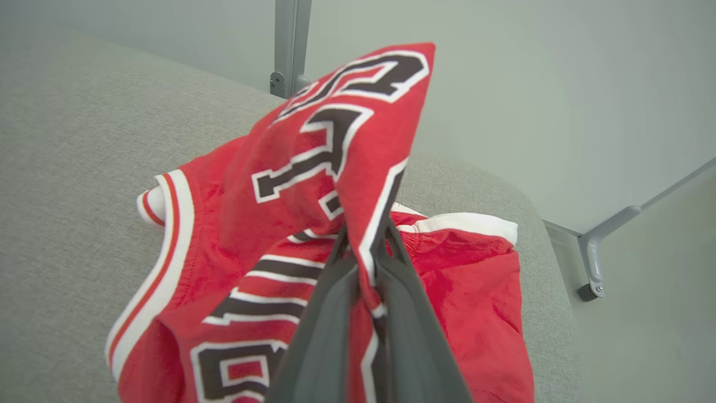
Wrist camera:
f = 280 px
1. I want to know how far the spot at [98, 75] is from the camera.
About 31.8 centimeters from the camera.
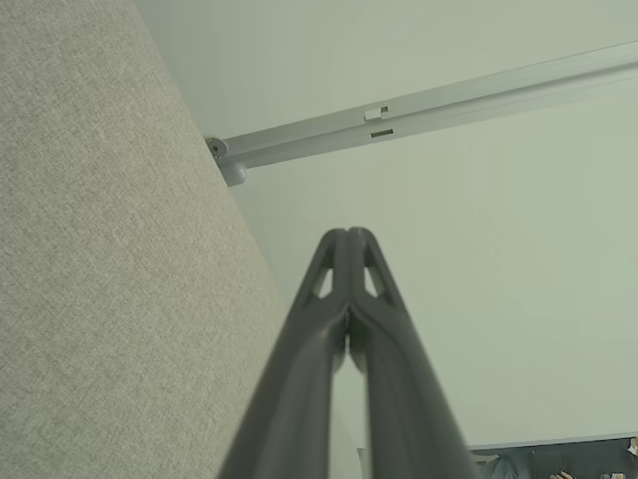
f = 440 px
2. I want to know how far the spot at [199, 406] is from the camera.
About 28.6 centimeters from the camera.
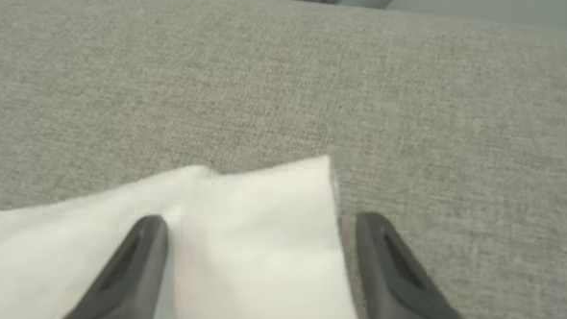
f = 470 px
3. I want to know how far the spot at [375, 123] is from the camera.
About 16.5 centimeters from the camera.
